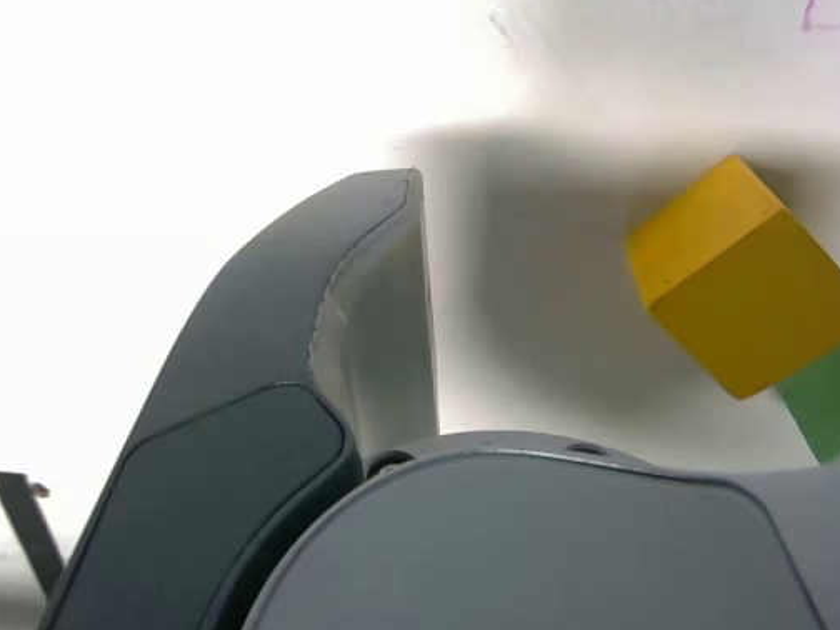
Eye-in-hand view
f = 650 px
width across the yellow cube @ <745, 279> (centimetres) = 5
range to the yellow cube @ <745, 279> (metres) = 0.15
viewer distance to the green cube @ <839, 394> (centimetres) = 18
